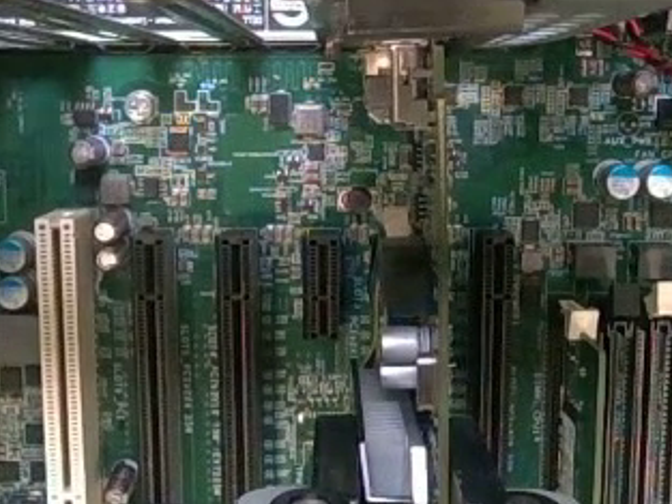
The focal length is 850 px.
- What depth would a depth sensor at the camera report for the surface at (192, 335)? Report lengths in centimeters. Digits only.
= 21.1
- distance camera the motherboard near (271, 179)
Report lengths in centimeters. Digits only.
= 20.4
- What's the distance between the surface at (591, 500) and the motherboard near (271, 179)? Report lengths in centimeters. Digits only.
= 11.3
